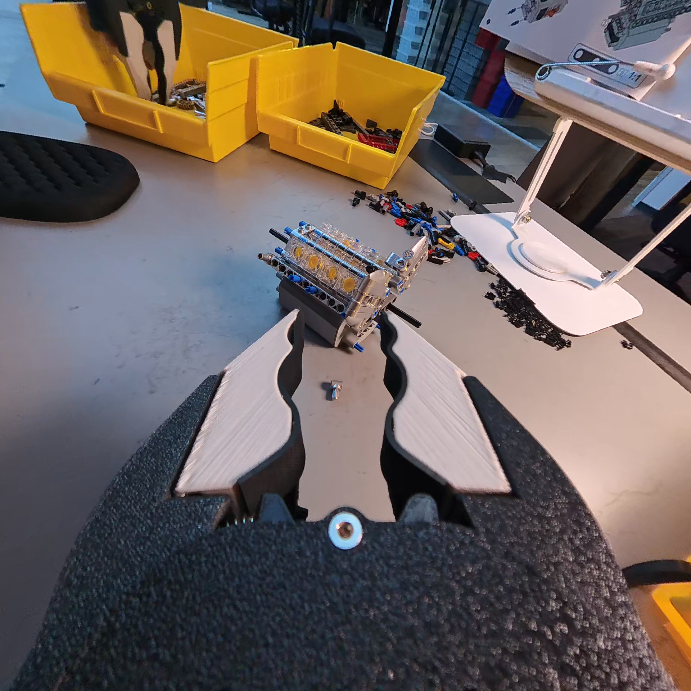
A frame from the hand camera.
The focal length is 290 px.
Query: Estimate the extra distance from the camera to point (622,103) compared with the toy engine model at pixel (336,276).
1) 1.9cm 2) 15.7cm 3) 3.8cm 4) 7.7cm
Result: 3
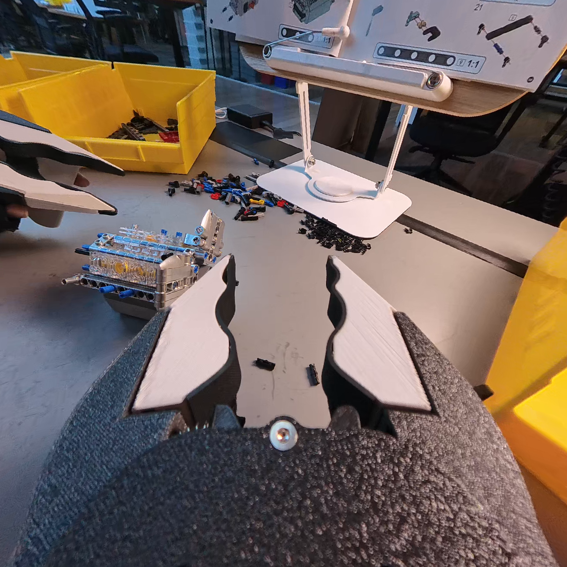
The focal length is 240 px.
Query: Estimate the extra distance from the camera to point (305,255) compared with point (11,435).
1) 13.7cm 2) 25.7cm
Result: 1
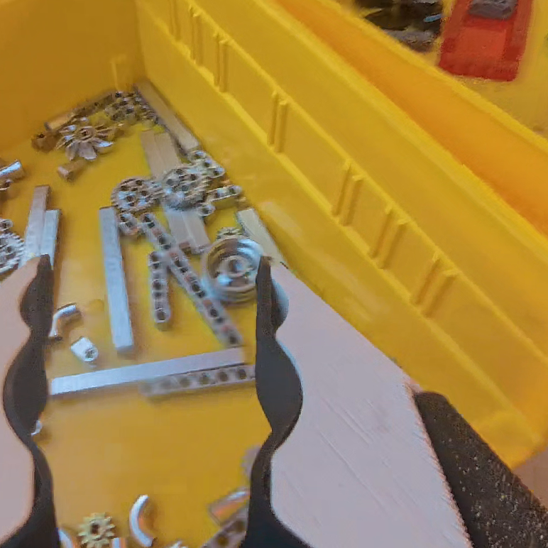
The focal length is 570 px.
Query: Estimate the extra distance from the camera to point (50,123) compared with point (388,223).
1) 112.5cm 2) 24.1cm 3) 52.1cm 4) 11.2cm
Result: 4
